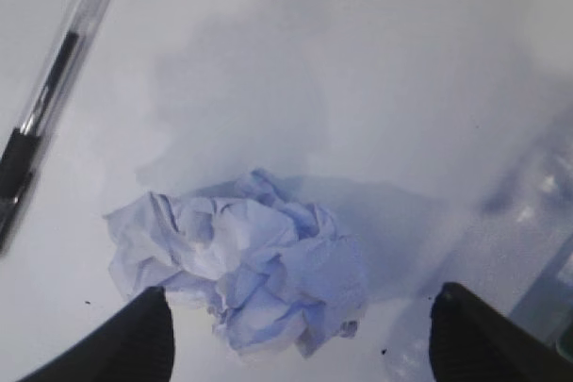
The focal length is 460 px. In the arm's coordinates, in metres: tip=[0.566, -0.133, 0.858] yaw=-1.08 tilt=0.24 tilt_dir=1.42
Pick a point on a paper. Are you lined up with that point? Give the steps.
Paper: at (240, 266)
Going straight down, the gripper lands at: (302, 287)
Gap right in the picture ≈ -0.019 m
Gap up in the picture ≈ 0.002 m
Picture right, in the arm's axes = (cos(yaw), sin(yaw)) = (cos(-1.08), sin(-1.08)) = (0.471, -0.882)
Picture up, in the arm's axes = (-sin(yaw), cos(yaw)) = (0.882, 0.471)
Move = gap right * picture right + gap up * picture up = -0.019 * (0.471, -0.882) + 0.002 * (0.882, 0.471) = (-0.007, 0.018) m
Goal = tip + move = (0.566, -0.133) + (-0.007, 0.018) = (0.559, -0.115) m
Distance to move = sqrt((-0.007)^2 + 0.018^2) = 0.019 m
Lined up (within 0.02 m)? 0.019 < 0.02, so yes
